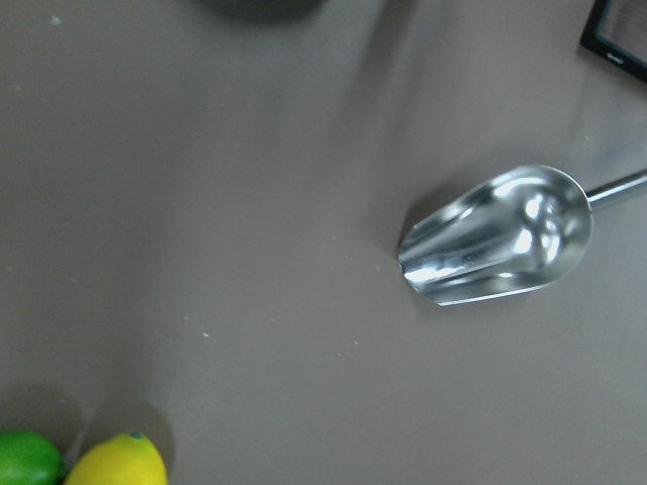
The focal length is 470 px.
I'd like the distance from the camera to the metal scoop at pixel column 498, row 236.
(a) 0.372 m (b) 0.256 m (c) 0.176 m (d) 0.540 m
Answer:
(a)
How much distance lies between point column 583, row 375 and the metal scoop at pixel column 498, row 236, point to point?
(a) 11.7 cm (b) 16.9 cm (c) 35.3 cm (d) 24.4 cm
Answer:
(b)
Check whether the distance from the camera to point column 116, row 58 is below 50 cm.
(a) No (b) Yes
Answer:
(b)
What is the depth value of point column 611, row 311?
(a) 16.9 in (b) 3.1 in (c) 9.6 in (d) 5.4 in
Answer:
(a)
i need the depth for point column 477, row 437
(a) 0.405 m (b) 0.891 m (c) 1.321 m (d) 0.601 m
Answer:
(a)
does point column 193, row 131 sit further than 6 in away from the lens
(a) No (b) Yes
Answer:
(b)
